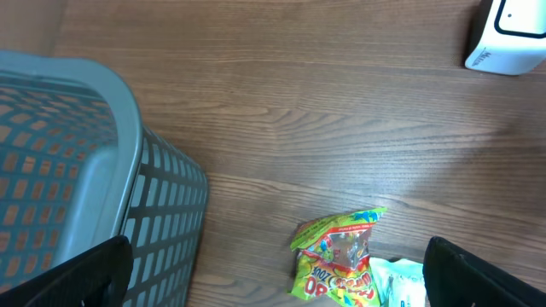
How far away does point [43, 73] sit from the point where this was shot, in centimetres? 21.9 cm.
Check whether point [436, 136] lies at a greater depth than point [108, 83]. Yes.
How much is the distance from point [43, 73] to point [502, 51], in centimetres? 54.0 cm.
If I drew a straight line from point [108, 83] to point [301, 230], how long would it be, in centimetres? 32.1 cm.
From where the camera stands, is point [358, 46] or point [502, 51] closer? Point [502, 51].
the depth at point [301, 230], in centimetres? 42.2 cm.
